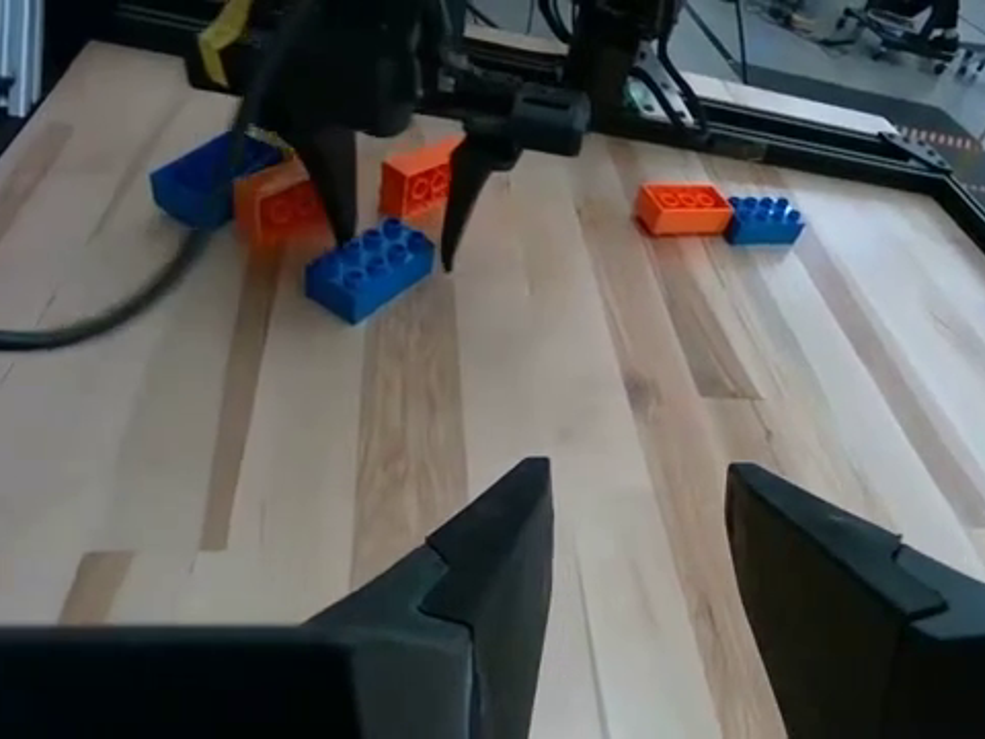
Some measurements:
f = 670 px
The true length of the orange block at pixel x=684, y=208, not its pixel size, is 70 mm.
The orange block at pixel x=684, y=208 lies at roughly 468 mm from the camera.
